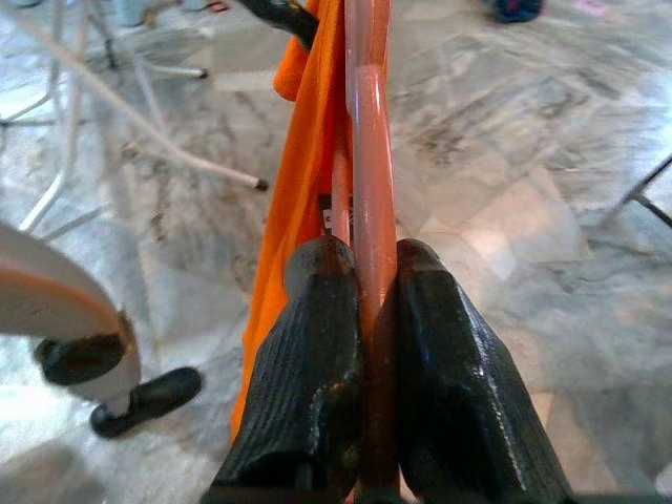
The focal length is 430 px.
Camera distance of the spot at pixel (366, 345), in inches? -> 2.8 inches
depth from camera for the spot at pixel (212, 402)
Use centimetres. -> 76.3 centimetres
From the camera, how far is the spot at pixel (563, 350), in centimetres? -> 87.6 centimetres
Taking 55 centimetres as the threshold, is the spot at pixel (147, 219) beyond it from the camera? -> yes
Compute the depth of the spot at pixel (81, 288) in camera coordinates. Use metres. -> 0.412 metres
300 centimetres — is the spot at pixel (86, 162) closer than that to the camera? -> yes
